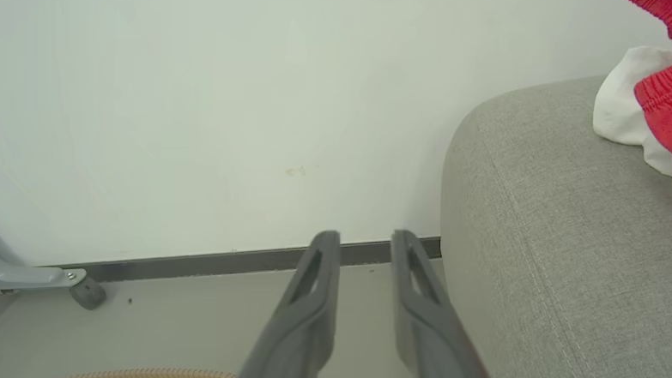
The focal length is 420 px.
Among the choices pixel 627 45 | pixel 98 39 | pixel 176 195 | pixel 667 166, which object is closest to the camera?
pixel 667 166

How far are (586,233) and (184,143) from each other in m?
0.599

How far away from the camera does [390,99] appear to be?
0.607 meters

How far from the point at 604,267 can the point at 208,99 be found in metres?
0.567

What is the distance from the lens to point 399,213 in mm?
715

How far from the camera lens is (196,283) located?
828 millimetres

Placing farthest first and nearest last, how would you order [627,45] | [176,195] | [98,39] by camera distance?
[176,195] > [98,39] > [627,45]

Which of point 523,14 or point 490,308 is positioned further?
point 523,14

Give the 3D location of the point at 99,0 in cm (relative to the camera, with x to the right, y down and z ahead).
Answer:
(-30.5, -24.4, 59.6)

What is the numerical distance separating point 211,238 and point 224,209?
3.07 inches

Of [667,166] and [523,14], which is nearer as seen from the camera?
[667,166]

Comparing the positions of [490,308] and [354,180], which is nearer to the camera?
[490,308]

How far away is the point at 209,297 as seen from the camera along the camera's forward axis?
31.07 inches

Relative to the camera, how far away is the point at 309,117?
641 mm

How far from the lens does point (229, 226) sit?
77.7cm

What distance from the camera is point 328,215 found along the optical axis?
736 mm

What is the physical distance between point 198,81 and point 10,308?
2.099 ft

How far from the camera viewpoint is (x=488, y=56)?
1.824ft

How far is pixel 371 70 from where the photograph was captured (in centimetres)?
59.0

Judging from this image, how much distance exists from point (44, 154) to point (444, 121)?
65.3cm

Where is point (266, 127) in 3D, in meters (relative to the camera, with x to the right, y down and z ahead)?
(-0.103, -0.093, 0.660)

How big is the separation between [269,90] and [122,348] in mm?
501

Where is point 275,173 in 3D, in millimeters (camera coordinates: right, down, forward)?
(-97, -25, 703)
